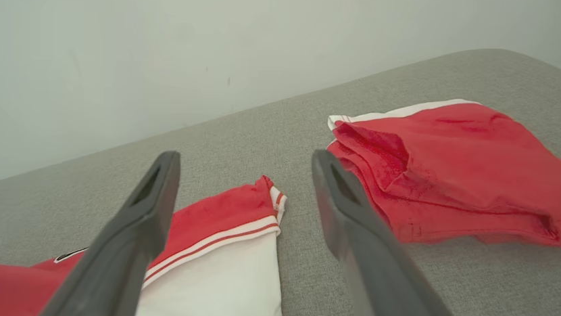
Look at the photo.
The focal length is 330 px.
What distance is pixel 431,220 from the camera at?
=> approximately 21.5 cm
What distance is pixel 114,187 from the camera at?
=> approximately 38.9 cm
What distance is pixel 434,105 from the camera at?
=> approximately 32.7 cm
